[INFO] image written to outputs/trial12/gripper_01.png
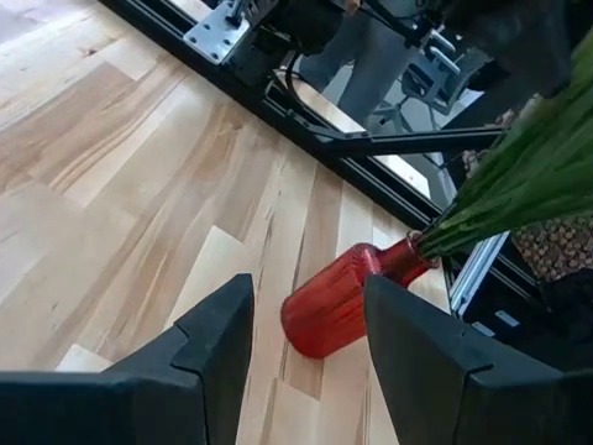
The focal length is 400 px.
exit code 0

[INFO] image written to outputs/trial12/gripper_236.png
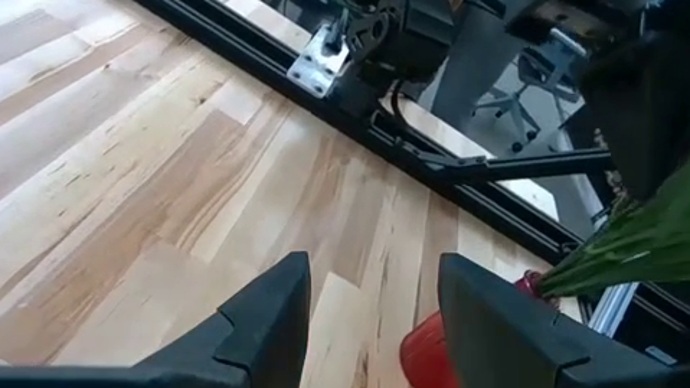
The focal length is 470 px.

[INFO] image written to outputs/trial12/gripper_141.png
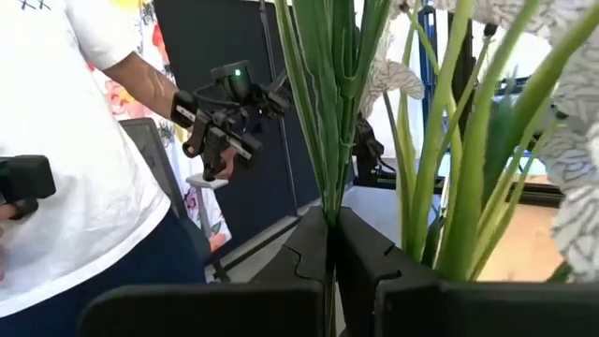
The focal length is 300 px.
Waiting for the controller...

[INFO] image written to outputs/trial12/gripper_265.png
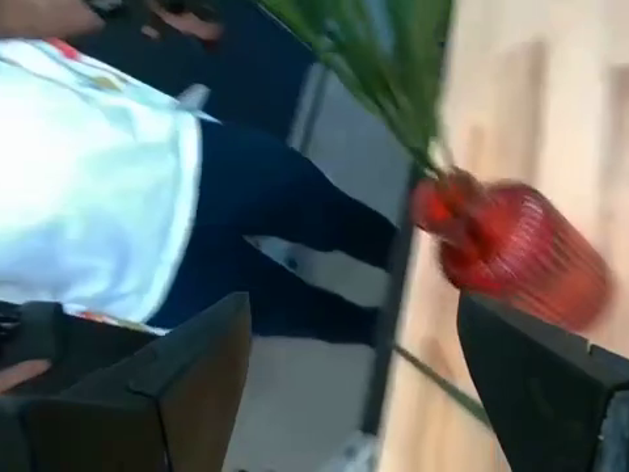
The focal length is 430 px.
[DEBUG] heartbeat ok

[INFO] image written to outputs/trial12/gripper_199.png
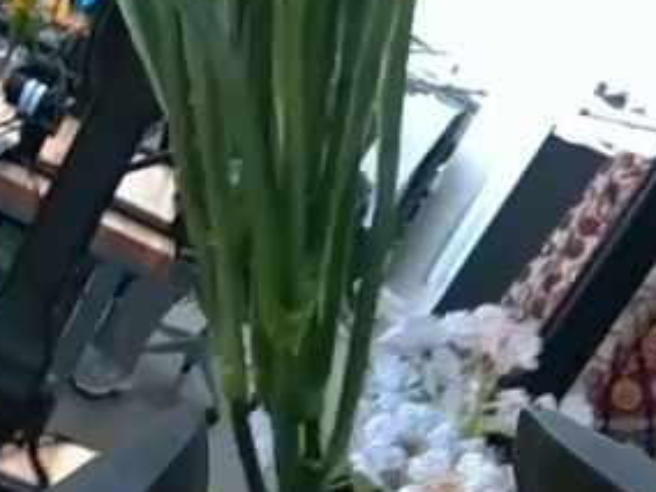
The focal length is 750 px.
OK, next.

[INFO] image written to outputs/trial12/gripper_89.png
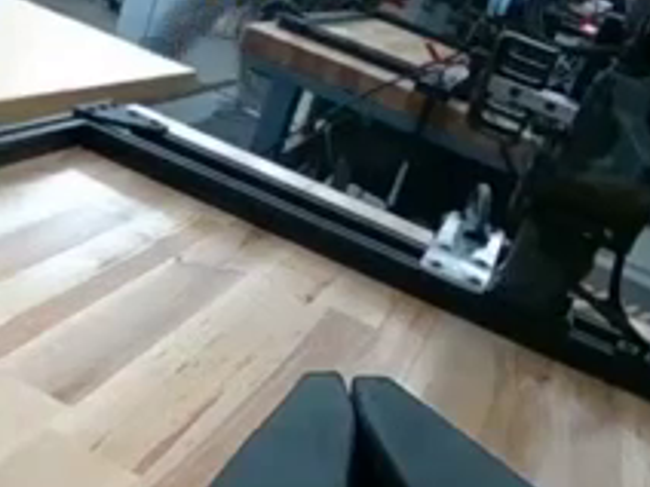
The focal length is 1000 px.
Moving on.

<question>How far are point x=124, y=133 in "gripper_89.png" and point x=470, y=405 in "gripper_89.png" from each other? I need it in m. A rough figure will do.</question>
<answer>Just about 0.36 meters.</answer>
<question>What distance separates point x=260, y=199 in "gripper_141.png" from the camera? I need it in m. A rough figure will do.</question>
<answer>2.39 meters.</answer>
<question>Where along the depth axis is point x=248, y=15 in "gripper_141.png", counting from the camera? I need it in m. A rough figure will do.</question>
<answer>Around 2.03 meters.</answer>
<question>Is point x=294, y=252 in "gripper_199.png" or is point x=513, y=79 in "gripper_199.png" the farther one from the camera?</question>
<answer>The farther one is point x=513, y=79 in "gripper_199.png".</answer>
